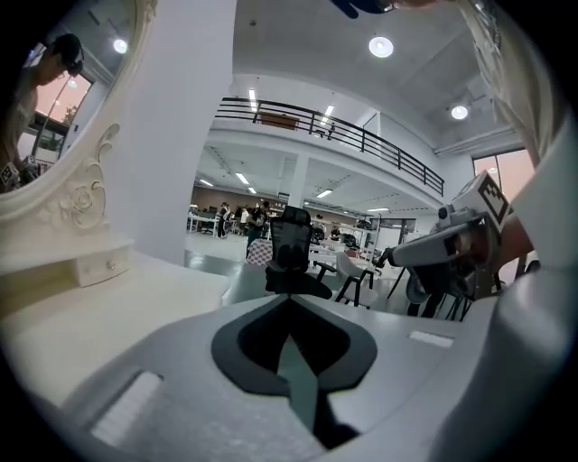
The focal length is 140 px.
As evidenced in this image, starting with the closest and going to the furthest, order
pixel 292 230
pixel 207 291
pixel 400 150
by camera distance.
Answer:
pixel 207 291
pixel 292 230
pixel 400 150

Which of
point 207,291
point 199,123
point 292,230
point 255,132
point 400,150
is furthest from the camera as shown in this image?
point 400,150

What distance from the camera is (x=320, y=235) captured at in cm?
291.0

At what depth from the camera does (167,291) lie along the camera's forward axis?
25.4 cm

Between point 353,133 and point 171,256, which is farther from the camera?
point 353,133

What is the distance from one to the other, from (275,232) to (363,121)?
5061 mm

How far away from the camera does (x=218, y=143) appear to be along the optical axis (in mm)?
2547

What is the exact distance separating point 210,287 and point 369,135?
440.0cm

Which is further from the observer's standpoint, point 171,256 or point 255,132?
point 255,132

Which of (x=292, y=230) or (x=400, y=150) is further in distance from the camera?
(x=400, y=150)

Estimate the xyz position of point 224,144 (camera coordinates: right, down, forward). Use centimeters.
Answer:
(-140.1, -184.7, 258.3)

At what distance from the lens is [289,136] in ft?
8.041

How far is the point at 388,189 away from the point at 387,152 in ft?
3.522

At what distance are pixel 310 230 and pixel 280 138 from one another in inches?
83.97

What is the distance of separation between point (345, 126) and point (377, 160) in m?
1.227

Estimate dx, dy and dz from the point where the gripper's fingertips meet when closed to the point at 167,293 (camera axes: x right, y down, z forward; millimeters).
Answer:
(-300, 106, 138)

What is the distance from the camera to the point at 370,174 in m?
2.780

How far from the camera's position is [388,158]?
2.969 meters

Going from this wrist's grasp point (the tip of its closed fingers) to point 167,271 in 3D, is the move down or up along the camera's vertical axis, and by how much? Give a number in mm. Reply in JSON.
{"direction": "down", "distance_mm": 85}

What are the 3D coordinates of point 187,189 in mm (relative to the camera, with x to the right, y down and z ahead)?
(-625, -244, 721)

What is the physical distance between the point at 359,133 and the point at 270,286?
4.083 meters

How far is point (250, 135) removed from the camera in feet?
7.973

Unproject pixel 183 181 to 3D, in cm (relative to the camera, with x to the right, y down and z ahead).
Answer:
(-61.2, -27.3, 66.6)

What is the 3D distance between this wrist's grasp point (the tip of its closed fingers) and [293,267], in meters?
1.391

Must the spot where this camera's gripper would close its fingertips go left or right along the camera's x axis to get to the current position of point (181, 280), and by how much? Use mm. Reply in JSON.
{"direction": "left", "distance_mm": 320}

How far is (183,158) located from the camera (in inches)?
23.77

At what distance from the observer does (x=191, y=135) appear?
604mm
